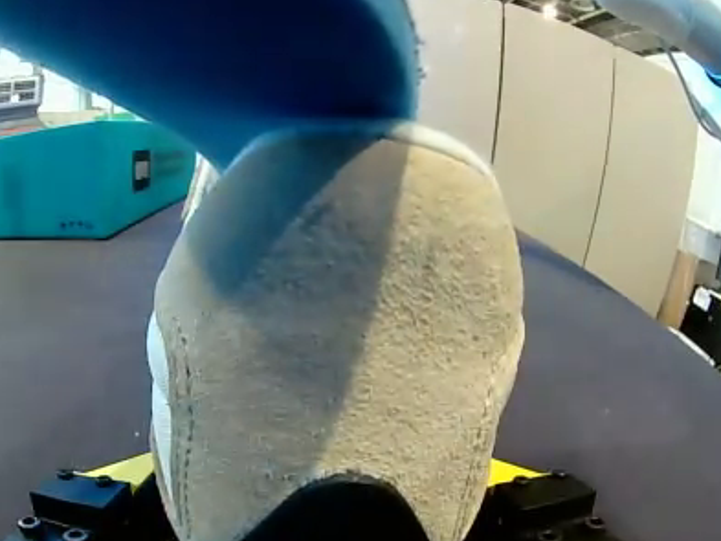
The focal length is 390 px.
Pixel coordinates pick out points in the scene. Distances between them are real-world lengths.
From pixel [169, 338] to pixel [99, 145] it is 41 centimeters.
Measured from the camera, pixel [46, 424] is 12 centimeters away.
The depth at pixel [101, 331] is 20 centimeters.
Of pixel [99, 145] and pixel [299, 415], the one nearer the lens is pixel [299, 415].
Pixel [545, 320] and pixel [169, 338] differ in depth, and the closer of them is pixel [169, 338].
The distance between the lens and pixel [30, 198] is 34 centimeters.
